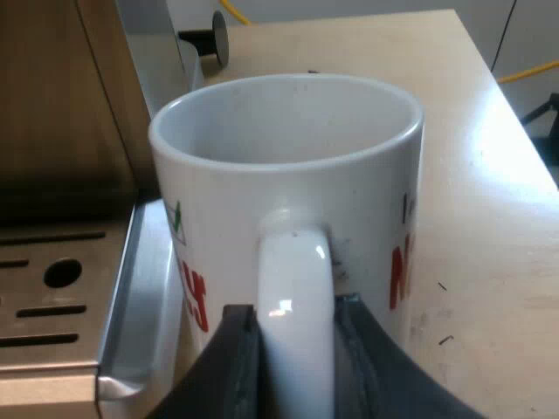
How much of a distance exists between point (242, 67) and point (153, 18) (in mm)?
206

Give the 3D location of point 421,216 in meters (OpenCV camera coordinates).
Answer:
(0.093, -0.002, 0.372)

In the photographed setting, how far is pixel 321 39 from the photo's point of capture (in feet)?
1.793

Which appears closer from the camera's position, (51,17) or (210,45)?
(51,17)

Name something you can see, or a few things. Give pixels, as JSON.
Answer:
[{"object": "white mug", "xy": [288, 158]}]

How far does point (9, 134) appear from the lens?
0.926ft

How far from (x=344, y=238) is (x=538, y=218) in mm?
276

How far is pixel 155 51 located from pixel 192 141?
0.165 meters

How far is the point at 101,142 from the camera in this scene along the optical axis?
28.9 cm

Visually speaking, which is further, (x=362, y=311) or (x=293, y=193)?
(x=293, y=193)

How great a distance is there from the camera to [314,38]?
549 mm

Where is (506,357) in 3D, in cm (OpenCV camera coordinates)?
(12.0, 7.6, 29.6)

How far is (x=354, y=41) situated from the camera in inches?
21.28

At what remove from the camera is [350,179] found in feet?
0.428

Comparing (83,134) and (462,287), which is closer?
(83,134)

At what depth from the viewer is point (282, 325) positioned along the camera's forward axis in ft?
0.336

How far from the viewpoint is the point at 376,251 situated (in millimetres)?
147

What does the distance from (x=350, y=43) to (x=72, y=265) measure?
36.9cm
